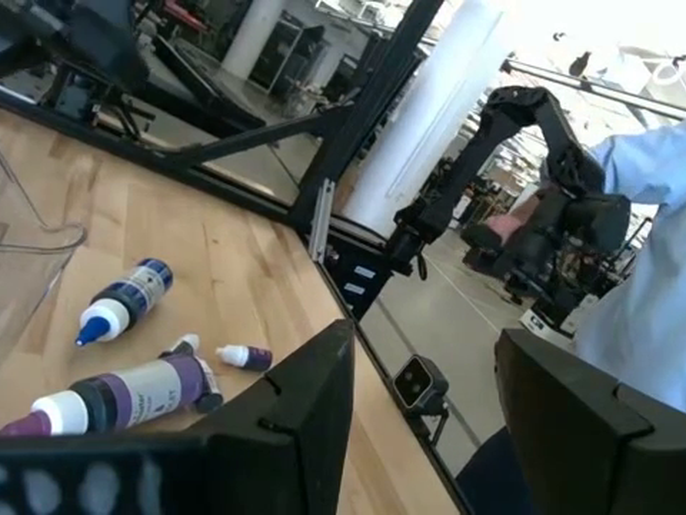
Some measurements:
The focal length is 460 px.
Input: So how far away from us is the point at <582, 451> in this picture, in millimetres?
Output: roughly 68 millimetres
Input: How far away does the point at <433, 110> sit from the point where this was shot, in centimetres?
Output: roughly 325.5 centimetres
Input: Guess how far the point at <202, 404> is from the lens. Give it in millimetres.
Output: roughly 336 millimetres
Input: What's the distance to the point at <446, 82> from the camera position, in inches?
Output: roughly 125.2 inches
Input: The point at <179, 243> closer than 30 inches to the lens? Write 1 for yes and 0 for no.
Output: 1
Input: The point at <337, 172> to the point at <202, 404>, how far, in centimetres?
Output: roughly 56.1 centimetres
